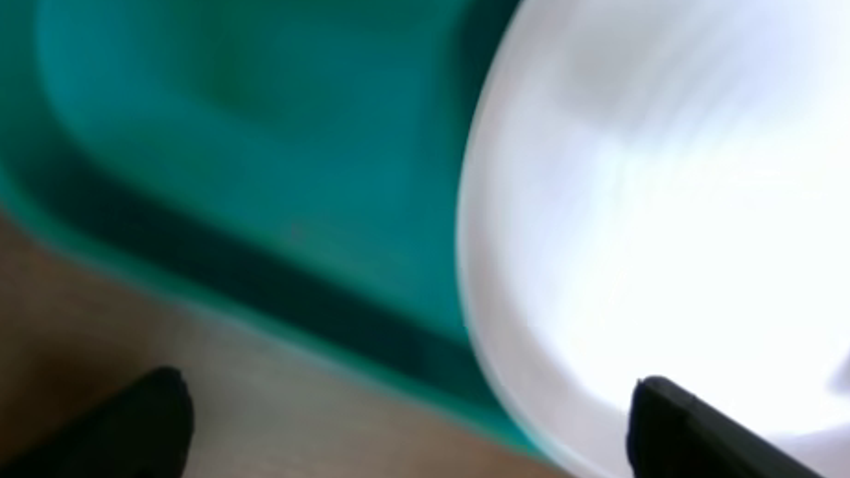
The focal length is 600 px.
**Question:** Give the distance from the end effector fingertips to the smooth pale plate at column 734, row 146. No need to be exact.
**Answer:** 101mm.

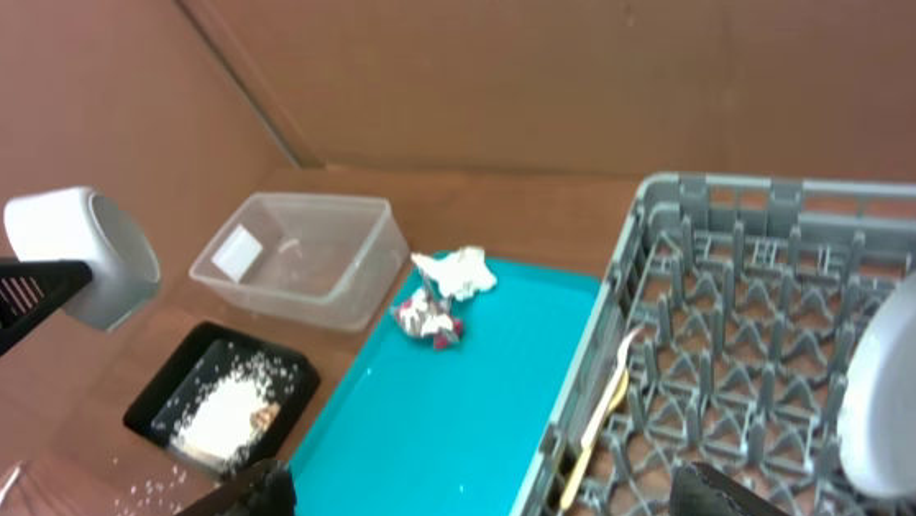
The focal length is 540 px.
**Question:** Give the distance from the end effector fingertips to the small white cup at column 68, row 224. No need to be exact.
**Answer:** 437mm.

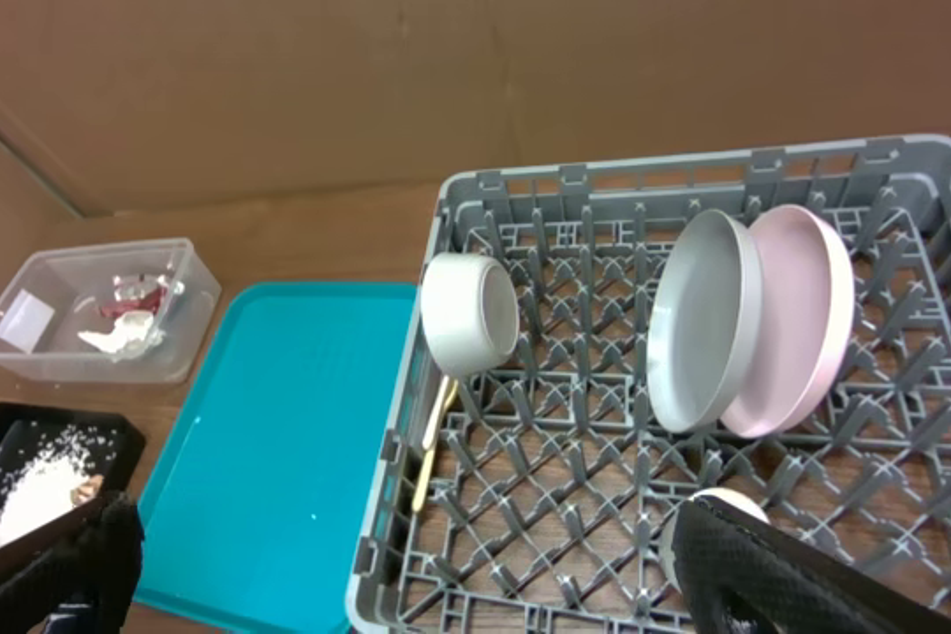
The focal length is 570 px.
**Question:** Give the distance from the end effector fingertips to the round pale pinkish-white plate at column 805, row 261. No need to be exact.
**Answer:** 438mm.

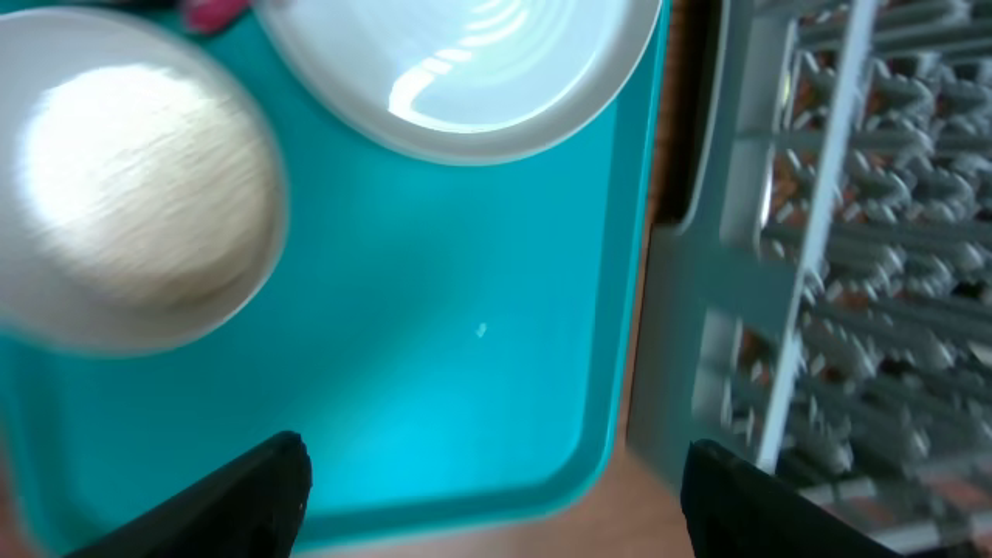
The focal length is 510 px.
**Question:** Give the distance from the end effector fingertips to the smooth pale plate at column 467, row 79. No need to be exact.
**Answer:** 195mm.

